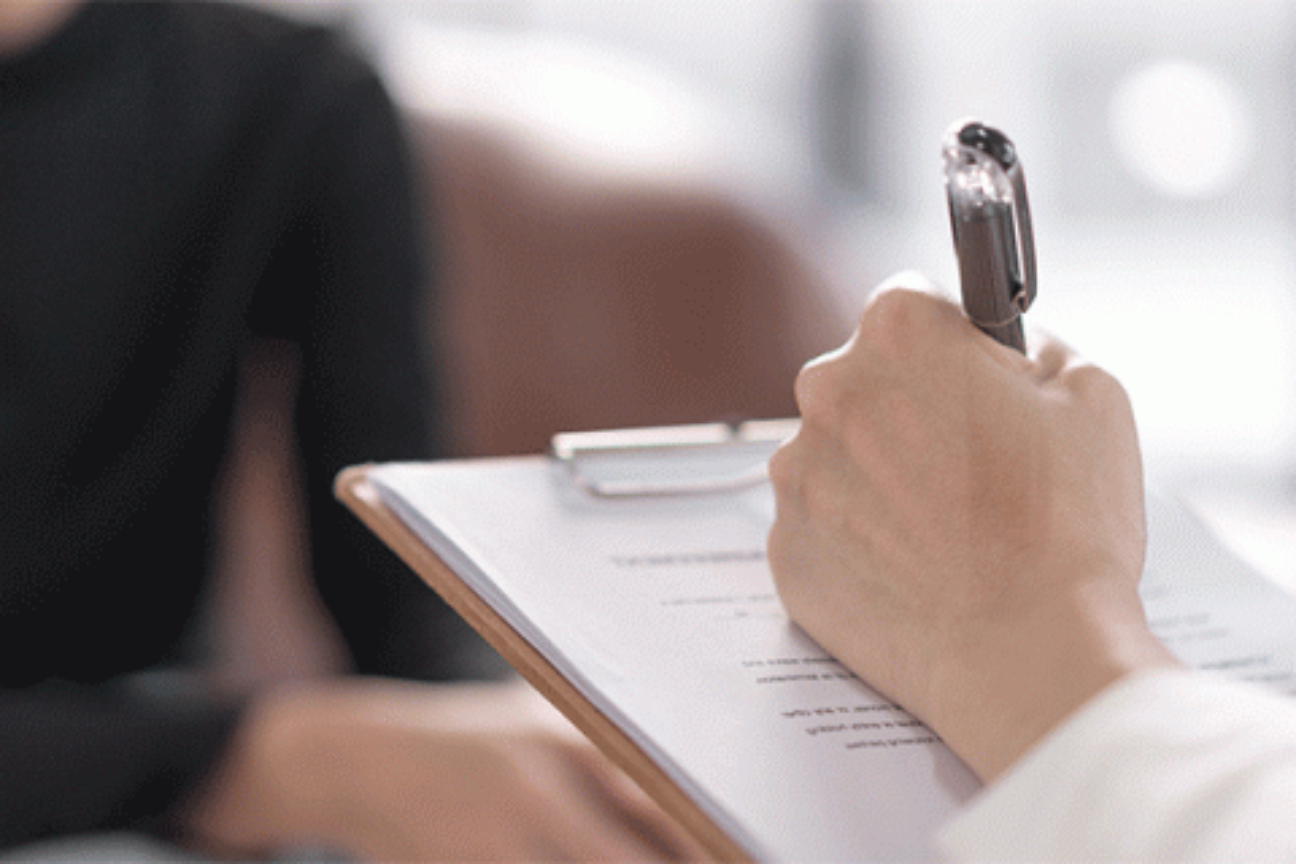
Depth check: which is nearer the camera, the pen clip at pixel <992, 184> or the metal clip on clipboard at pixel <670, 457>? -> The pen clip
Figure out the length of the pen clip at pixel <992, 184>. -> 44 mm
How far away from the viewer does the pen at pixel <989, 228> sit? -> 417 mm
